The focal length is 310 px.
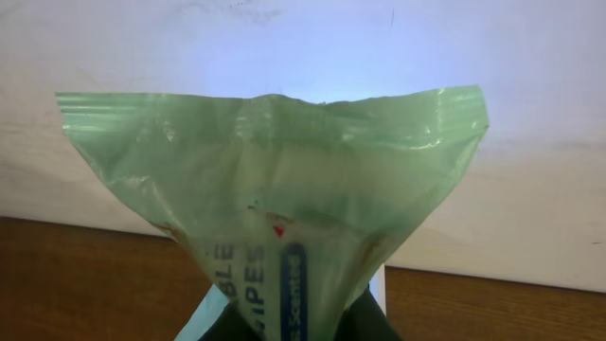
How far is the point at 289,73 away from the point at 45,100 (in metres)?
0.186

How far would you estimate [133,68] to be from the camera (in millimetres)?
183

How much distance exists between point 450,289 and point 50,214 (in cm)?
41.4

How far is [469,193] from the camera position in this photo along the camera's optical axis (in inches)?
7.29

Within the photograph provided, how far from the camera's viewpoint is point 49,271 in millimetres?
304

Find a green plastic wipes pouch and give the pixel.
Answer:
(275, 208)

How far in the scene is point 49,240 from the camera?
33.6 centimetres

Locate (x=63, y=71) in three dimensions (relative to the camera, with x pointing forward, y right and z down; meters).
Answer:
(0.196, -0.153, -0.063)

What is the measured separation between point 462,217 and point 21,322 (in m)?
0.371

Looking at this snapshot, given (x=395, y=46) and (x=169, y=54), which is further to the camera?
(x=169, y=54)

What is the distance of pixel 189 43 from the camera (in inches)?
6.43

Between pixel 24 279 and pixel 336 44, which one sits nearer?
pixel 336 44

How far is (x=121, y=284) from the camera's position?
278 millimetres

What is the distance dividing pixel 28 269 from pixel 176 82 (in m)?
0.285

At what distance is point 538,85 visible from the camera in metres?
0.136

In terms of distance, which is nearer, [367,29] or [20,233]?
[367,29]

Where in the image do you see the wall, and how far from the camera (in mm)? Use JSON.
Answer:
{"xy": [530, 189], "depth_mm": 173}

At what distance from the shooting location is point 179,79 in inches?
7.11

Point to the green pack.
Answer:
(275, 180)

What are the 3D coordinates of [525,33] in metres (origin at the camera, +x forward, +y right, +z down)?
(0.124, 0.092, -0.056)
